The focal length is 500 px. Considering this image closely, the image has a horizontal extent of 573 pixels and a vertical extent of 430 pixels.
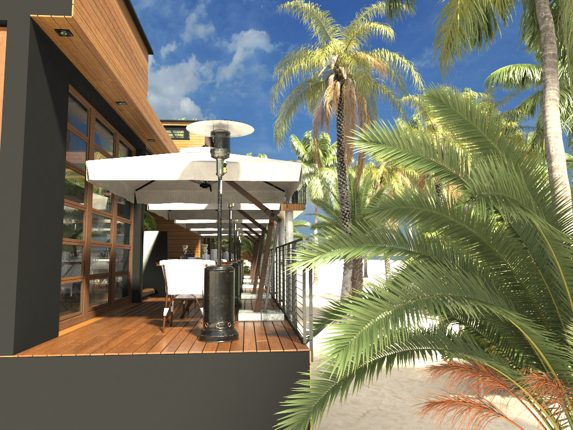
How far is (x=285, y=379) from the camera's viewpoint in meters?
4.32

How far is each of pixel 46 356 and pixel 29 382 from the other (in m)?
0.24

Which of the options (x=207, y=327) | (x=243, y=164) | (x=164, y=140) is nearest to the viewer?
(x=207, y=327)

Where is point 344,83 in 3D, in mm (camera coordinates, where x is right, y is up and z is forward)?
(2326, 4843, 19735)

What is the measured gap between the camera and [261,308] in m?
7.95

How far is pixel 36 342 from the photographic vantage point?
4.61 metres

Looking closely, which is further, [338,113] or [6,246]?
[338,113]

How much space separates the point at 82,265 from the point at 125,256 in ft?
7.38

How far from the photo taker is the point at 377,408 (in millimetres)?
8846

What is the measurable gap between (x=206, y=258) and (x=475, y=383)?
11.5ft

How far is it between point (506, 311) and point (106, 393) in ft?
10.6

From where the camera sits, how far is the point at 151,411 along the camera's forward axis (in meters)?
4.20

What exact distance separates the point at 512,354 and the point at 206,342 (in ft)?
9.32

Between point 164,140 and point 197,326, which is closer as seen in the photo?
point 197,326

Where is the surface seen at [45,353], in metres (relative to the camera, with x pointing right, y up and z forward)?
(-2.05, -1.26, 4.23)

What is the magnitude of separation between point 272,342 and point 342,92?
1707 centimetres

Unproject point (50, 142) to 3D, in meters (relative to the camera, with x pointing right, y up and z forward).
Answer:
(-2.35, 0.63, 4.93)

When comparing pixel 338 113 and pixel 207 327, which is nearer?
pixel 207 327

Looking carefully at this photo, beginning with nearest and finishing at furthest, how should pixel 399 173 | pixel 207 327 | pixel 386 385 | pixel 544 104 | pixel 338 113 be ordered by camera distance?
pixel 207 327, pixel 386 385, pixel 544 104, pixel 338 113, pixel 399 173

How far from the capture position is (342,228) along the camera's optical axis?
20054 millimetres

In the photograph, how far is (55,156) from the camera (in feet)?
16.6

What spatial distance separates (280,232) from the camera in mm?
28753

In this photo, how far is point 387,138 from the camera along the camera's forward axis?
4.08m
